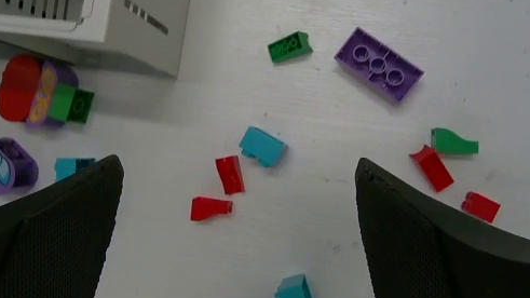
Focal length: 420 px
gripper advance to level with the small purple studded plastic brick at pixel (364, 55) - 17.6 cm.
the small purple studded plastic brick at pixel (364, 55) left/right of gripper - Right.
